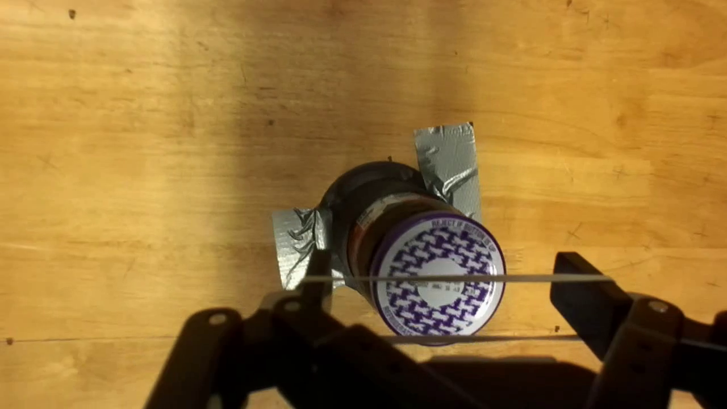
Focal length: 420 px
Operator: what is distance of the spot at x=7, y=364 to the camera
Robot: 29cm.
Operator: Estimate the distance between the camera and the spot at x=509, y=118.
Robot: 33cm.
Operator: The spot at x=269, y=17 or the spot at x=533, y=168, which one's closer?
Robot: The spot at x=269, y=17.
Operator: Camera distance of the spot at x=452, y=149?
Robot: 32cm.
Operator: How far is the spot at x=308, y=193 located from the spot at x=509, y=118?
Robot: 17cm.
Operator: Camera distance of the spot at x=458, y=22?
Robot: 31cm.
